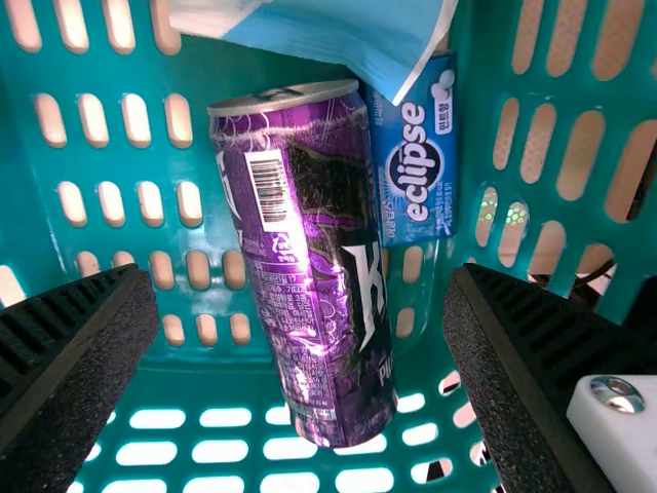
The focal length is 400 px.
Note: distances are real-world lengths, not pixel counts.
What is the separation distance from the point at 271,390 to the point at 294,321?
0.271ft

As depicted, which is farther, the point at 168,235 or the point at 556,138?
the point at 168,235

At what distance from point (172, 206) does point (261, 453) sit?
0.404 ft

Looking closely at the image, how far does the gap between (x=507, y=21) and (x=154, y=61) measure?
0.435ft

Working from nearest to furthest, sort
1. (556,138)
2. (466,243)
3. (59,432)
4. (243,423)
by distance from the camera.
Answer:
(59,432) → (556,138) → (466,243) → (243,423)

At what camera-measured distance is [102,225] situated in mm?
185

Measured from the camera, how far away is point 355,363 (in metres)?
0.160

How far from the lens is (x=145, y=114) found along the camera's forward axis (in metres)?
0.166

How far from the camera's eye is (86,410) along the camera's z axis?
83mm

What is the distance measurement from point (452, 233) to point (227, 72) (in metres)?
0.116

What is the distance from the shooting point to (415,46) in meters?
0.127

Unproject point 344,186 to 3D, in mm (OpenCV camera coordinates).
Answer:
(5, -18, 133)

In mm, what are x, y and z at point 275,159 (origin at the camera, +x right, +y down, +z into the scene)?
(-16, -25, 124)

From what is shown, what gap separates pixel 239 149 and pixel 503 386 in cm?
9.7

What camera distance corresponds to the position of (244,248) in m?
0.146

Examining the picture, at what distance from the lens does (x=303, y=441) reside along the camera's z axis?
19.4 centimetres

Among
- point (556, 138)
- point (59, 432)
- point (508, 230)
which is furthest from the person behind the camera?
point (508, 230)

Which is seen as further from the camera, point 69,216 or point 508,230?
point 69,216

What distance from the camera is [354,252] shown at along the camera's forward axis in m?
0.143

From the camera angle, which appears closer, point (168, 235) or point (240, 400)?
point (168, 235)

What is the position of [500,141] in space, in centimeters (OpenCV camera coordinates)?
(6.5, -3.7, 15.0)

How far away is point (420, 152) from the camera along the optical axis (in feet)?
0.520

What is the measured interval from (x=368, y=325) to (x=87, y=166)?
0.138 m
